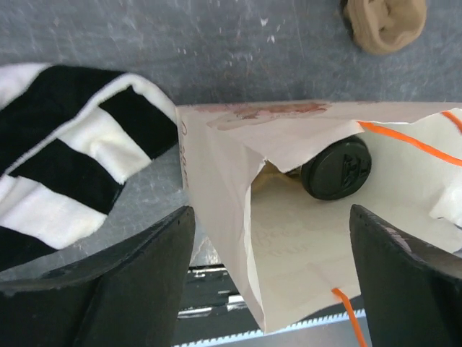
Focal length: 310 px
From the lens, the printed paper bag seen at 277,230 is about 31.0 cm away.
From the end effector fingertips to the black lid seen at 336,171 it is 21.9 cm.
